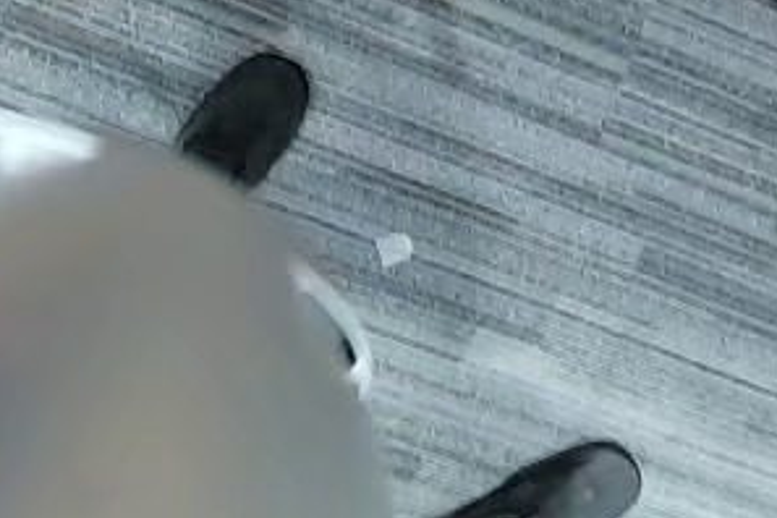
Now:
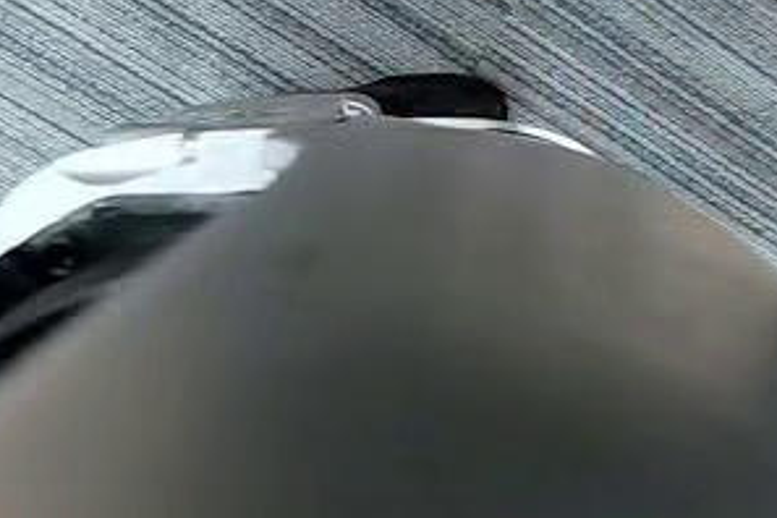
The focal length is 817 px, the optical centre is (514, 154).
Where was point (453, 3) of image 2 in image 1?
[568, 85]
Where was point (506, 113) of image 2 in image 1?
hidden
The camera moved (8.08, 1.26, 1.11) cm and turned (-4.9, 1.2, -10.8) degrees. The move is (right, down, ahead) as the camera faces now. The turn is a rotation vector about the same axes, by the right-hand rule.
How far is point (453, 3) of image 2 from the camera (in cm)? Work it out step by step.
In image 1: (568, 85)
Lens distortion: small
Without the rotation = (568, 85) rotated by (4.9, -1.2, 10.8) degrees = (570, 24)
Parallax in x = 570 - 453 = 117 px
Pixels from centre = 570 - 514 = 56 px
Depth = (focal length * move right - pixels from centre * move ahead) / parallax = (817 * 8.08 - 56 * 1.11) / 117 = (6601.36 - 62.16) / 117 = 6539.2 / 117 = 55.9 cm
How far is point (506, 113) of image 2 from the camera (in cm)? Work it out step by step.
In image 1: hidden, so can't triangulate
Depth by eye: about 56.9 cm
